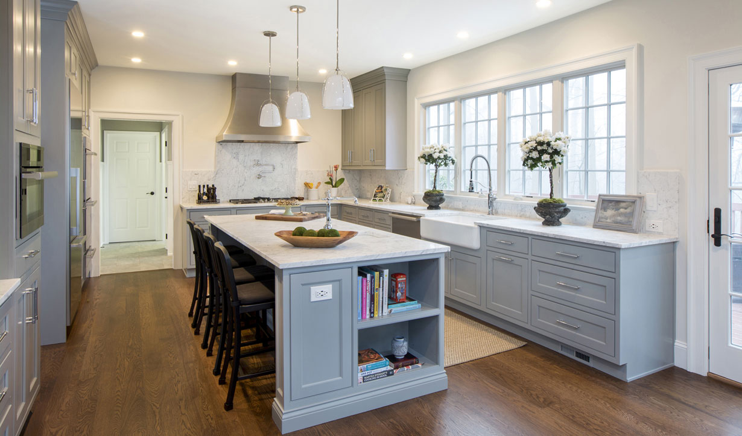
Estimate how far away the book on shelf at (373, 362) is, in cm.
278.3
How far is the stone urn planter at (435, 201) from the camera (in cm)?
543.0
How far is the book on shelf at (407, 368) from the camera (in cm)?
286.3
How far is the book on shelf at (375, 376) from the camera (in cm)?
274.6
